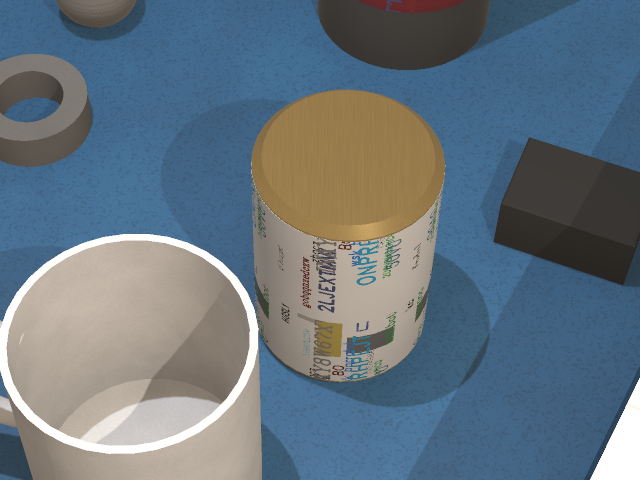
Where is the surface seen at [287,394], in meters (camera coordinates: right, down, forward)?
(-0.014, 0.065, 0.627)

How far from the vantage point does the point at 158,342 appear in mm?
602

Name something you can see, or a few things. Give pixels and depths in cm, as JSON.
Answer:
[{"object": "box", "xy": [572, 211], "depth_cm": 64.8}]

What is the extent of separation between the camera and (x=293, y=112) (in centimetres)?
57.4

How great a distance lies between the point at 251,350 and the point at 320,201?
6.6 cm

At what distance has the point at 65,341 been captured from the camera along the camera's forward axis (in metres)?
0.576

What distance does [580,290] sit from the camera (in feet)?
2.167

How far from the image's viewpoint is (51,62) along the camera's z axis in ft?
2.327

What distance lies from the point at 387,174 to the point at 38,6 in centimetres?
27.9

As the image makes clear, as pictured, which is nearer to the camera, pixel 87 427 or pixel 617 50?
pixel 87 427

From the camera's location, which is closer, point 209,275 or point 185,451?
point 185,451

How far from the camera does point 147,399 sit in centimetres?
61.9

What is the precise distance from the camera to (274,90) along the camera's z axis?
727mm

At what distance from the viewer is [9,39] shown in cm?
74.4

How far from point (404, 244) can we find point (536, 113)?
19.1cm

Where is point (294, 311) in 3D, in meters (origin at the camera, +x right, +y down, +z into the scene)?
(-0.010, 0.029, 0.592)

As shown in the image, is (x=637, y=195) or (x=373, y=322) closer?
(x=373, y=322)

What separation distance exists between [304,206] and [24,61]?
224 millimetres
